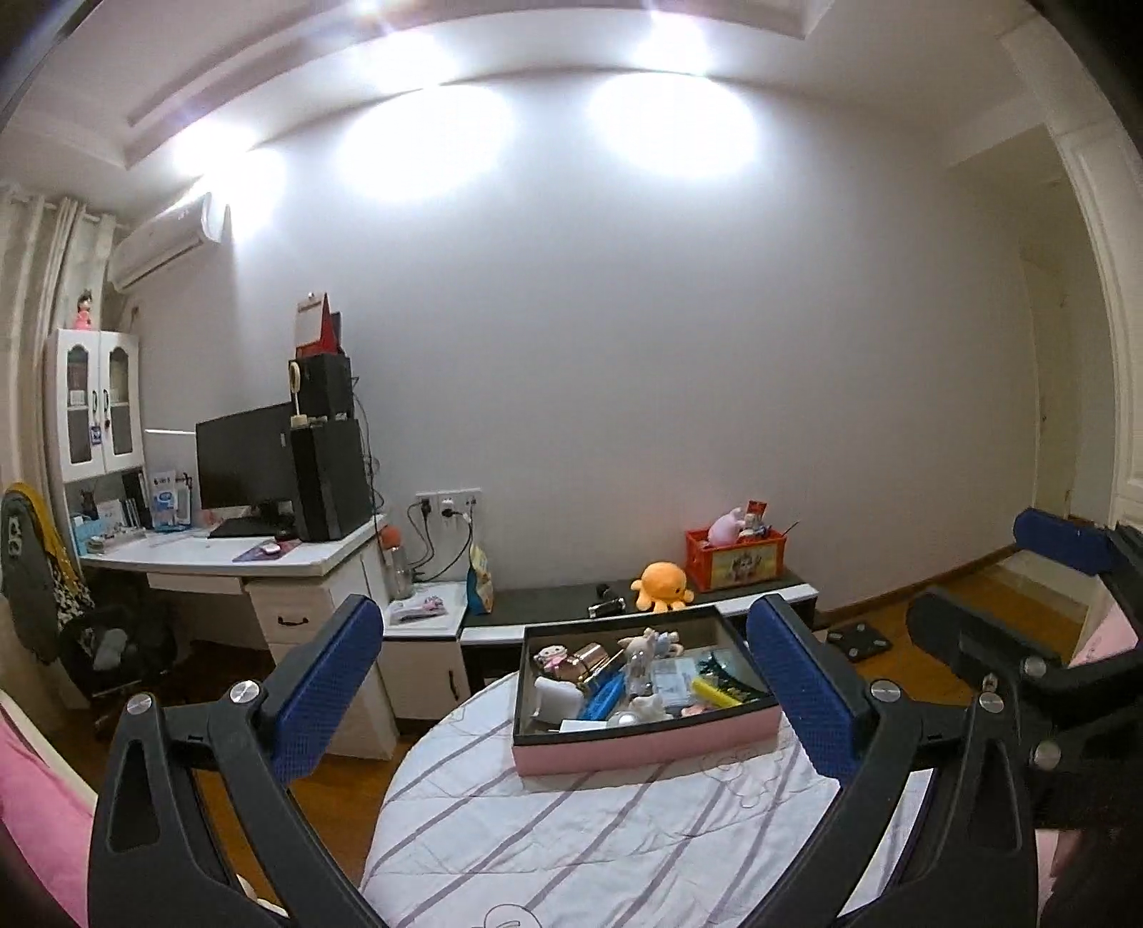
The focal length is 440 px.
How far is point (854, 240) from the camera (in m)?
1.44
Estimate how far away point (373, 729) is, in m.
1.10
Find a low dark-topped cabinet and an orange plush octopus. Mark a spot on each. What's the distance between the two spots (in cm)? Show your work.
Low dark-topped cabinet: at (551, 607), depth ≈ 140.0 cm
Orange plush octopus: at (663, 586), depth ≈ 128.9 cm
Gap in the image plane ≈ 35.8 cm
Depth gap = 140.0 - 128.9 = 11.1 cm
Straight-line distance = sqrt(gap in the image plane^2 + depth gap^2) = sqrt(35.8^2 + 11.1^2) = 37.5 cm
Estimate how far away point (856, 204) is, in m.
1.41
